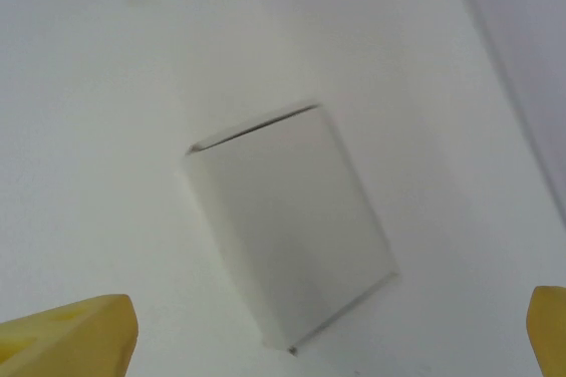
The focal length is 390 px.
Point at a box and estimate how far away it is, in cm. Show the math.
Location: (291, 228)
Edge pixels: (247, 124), (337, 319)
Size in pixels = sqrt((337 - 247)^2 + (319 - 124)^2) = 215 px
Real size: about 17.1 cm
Depth = focal length * real size / size in pixels = 390 * 17.1 / 215 = 31.0 cm
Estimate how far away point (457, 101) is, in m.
0.43
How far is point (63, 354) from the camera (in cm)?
7.1
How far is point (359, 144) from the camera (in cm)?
35.8
